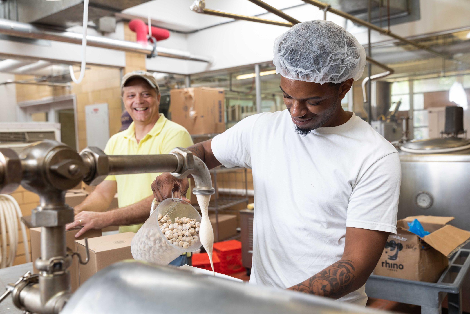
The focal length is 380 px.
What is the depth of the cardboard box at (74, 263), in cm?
118.8
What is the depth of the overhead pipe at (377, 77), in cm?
293.9
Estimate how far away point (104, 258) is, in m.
1.10
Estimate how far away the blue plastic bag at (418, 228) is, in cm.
177.1
